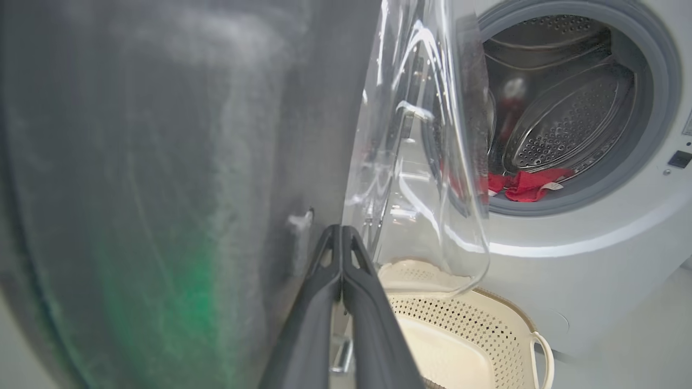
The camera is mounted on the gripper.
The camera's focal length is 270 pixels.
**What's the camera depth reading for point x=593, y=333, in meters? Digits only.**
0.468

**Nearer to camera: point x=623, y=28, or point x=598, y=179?**
point x=623, y=28

**Any idea how far point x=598, y=179 is from point x=604, y=262, in meters? Digits only.**
0.136

**Point x=574, y=39 — depth, in meters? Digits only.**
0.546

**Which has the larger depth value, point x=414, y=324 or point x=544, y=283?**
point x=414, y=324

